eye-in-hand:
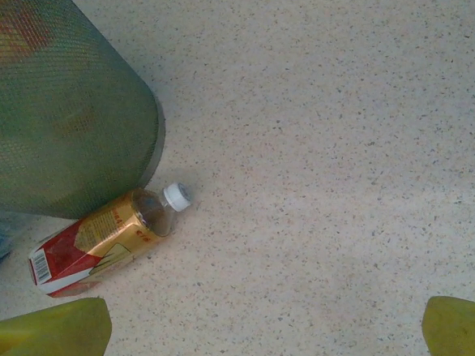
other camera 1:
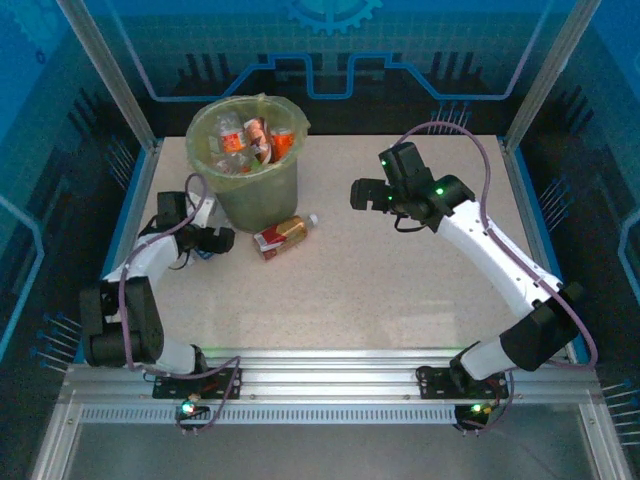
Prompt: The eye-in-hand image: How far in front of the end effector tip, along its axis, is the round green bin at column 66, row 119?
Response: 18.9 cm

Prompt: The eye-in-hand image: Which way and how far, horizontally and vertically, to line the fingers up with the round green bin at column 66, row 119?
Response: Left 16.1 cm; up 1.4 cm

